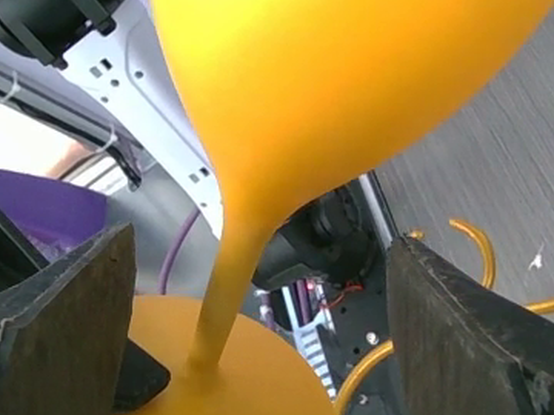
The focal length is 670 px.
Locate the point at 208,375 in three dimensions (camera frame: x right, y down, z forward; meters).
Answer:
(-0.016, 0.040, 0.162)

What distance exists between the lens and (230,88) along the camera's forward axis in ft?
0.365

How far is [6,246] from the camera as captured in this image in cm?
16.9

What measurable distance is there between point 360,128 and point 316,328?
1.775ft

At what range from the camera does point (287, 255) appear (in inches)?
20.63

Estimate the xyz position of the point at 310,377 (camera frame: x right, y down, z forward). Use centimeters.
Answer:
(0.9, 4.5, 18.1)

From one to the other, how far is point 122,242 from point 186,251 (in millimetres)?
649

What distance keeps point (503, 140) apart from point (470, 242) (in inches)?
3.73

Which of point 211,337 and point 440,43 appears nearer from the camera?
point 440,43

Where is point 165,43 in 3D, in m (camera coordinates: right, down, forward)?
(-0.020, -0.030, 0.120)

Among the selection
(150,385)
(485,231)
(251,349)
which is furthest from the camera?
(485,231)

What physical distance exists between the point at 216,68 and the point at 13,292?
0.159 ft

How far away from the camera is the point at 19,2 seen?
410 mm

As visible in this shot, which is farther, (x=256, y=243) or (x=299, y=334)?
(x=299, y=334)

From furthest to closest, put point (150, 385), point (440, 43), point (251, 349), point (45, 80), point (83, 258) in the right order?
point (45, 80) > point (251, 349) > point (150, 385) > point (83, 258) > point (440, 43)

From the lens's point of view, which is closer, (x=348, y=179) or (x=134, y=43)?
(x=348, y=179)

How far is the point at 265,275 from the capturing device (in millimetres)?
541

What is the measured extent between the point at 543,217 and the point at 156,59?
33.4cm

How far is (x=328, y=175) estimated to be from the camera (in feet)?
0.403

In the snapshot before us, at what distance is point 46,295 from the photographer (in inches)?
3.98

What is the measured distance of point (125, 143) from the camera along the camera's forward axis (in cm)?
87.9

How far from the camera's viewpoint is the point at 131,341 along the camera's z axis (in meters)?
0.153

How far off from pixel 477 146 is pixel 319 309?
0.211 metres
